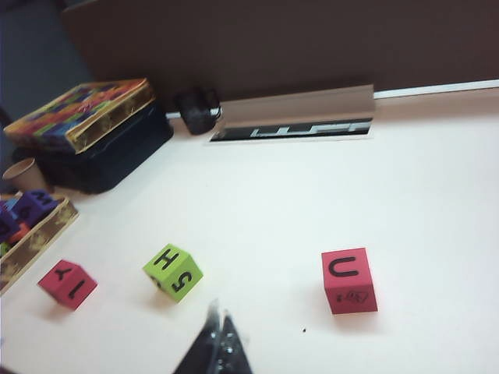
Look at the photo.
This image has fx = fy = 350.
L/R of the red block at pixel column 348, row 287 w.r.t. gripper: right
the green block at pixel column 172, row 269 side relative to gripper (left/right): left
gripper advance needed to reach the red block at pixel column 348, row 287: 20.3cm
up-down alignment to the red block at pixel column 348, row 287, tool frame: 20.6cm down
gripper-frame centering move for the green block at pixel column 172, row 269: 10.6cm to the left / 26.1cm down
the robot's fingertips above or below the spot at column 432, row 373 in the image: above
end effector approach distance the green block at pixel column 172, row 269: 28.2cm
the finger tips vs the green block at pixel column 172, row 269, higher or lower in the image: lower
